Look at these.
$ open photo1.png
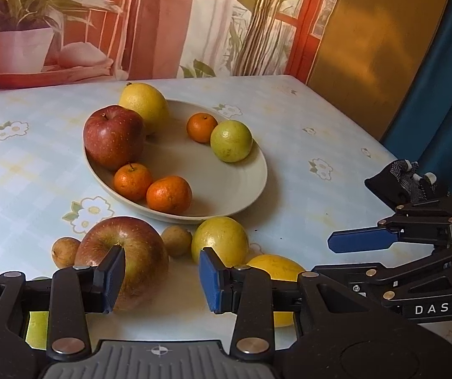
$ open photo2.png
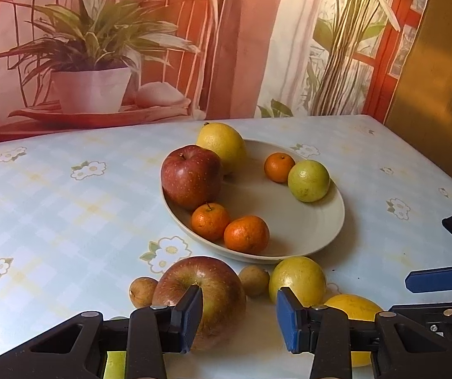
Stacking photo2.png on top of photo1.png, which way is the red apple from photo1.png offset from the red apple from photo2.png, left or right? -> left
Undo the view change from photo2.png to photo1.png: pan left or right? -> left
